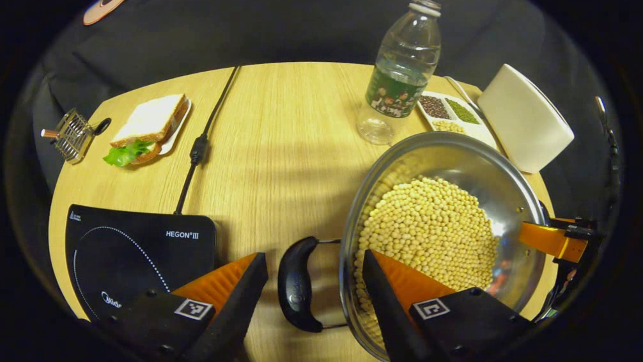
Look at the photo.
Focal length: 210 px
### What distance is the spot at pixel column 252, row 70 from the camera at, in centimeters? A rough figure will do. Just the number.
34

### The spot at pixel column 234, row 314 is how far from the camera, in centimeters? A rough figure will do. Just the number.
7

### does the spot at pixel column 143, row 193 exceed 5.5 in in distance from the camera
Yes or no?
yes

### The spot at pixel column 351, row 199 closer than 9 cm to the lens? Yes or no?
no

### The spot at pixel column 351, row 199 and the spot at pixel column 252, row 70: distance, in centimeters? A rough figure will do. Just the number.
34

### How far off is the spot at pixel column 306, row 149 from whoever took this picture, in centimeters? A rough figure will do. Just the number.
25

